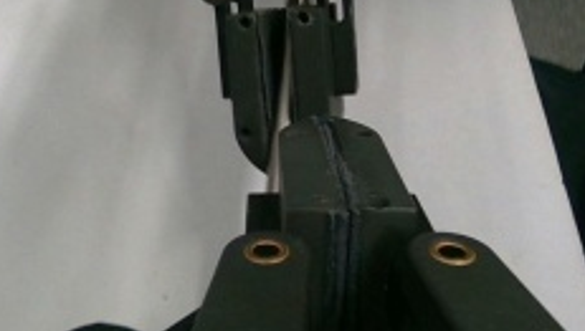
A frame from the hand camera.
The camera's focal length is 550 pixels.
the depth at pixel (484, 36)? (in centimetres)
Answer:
22.1 centimetres
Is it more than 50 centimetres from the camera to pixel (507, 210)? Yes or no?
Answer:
No
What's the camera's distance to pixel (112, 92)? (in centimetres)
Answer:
19.7 centimetres
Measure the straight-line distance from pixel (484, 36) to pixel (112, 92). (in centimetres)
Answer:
14.8 centimetres
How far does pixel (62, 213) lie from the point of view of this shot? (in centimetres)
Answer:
17.3 centimetres
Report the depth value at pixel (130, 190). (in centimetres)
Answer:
17.9 centimetres
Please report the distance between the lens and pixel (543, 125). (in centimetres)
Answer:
20.2 centimetres
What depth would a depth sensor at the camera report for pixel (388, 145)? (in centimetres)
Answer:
19.3 centimetres
